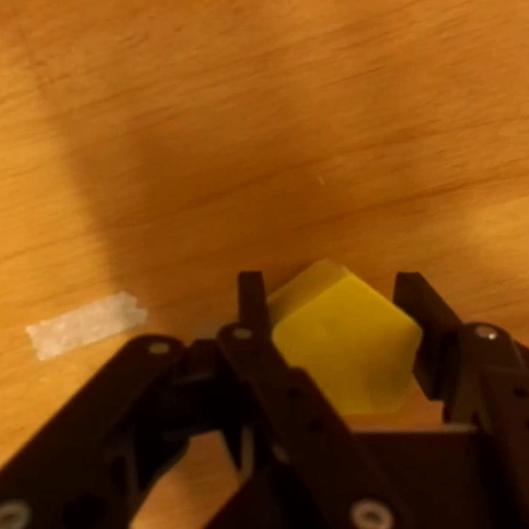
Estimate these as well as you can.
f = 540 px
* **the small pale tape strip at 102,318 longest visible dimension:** 39 millimetres.
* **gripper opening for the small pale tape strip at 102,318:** 13 millimetres.
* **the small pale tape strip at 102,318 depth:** 186 millimetres.
